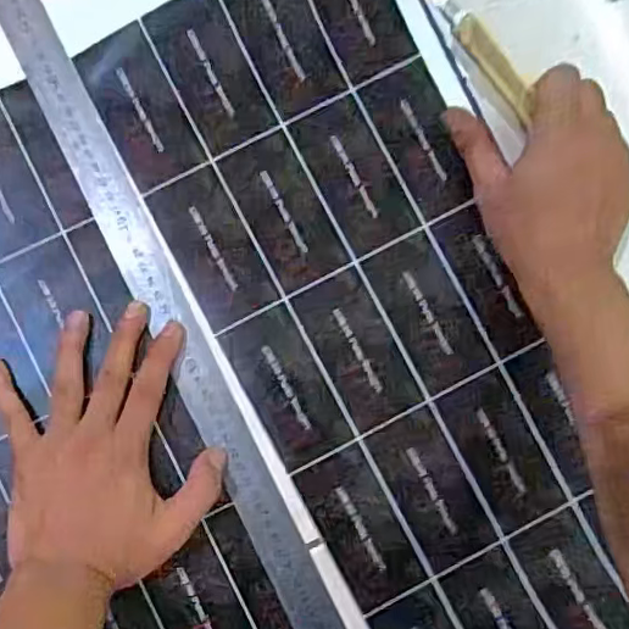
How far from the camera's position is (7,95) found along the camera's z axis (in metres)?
0.431

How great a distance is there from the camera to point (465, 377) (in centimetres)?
44.0

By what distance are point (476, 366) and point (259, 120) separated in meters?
0.210

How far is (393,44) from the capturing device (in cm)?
46.3

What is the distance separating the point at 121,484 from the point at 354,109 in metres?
0.277

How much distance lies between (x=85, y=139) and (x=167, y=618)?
0.303 m

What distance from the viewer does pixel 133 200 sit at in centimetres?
43.0

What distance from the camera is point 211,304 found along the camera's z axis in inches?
16.77

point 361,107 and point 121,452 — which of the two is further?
point 361,107

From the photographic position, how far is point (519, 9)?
499 millimetres

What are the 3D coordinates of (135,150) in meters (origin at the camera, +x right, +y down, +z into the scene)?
(-0.114, -0.103, 0.434)

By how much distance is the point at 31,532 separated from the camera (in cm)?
36.2

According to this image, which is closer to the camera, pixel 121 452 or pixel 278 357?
pixel 121 452

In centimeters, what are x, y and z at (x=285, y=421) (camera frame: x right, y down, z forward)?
(-1.8, 6.7, 42.4)

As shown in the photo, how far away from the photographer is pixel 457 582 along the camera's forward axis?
0.423 meters

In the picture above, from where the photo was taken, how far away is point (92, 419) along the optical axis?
1.283ft

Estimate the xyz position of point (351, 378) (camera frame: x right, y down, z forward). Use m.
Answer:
(0.023, 0.041, 0.432)

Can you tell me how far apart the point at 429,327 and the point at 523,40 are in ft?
0.712

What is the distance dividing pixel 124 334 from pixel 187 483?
98 millimetres

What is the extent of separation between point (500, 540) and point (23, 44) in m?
0.432
